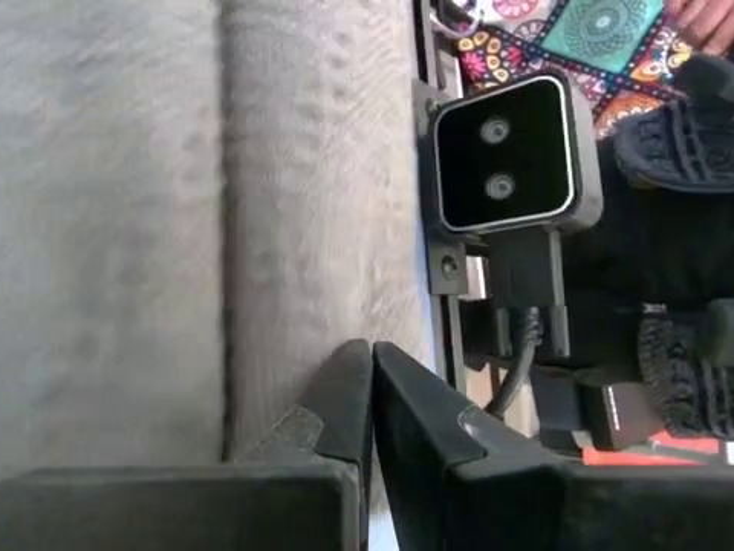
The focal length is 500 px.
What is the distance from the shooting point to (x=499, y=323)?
0.177m

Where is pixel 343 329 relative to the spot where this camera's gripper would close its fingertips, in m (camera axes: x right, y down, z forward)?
(-0.006, -0.008, 0.001)

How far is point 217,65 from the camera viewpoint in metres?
0.107

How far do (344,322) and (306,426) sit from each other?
0.148ft

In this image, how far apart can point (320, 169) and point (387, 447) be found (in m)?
0.061

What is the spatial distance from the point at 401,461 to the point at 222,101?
3.25 inches

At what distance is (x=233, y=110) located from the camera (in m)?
0.107

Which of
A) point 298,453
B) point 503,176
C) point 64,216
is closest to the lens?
point 298,453

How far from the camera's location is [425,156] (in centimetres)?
17.9

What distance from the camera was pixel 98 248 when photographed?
8.6cm

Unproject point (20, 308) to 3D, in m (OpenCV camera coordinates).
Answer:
(-0.057, 0.005, 0.076)

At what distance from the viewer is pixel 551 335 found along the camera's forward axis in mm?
168

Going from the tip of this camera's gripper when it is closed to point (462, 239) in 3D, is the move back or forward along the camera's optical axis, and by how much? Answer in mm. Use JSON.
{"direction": "forward", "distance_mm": 68}

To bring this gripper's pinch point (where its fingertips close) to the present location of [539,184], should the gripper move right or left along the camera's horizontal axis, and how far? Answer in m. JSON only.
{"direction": "right", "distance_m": 0.052}

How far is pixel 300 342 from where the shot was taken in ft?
0.340

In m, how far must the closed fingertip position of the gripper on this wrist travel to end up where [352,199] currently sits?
0.039

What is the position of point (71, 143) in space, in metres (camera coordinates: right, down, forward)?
(-0.054, -0.024, 0.085)

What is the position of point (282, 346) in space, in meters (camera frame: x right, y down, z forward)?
(-0.018, 0.015, 0.102)

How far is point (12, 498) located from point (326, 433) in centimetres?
3.8

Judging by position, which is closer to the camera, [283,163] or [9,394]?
[9,394]

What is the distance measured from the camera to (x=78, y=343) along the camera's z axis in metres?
0.081

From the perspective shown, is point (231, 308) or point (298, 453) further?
point (231, 308)

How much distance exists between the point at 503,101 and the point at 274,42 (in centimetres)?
8.4

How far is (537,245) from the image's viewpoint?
0.167m

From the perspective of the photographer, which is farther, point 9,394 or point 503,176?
point 503,176

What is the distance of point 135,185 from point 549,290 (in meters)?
0.128

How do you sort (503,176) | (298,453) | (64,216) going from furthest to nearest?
(503,176)
(64,216)
(298,453)
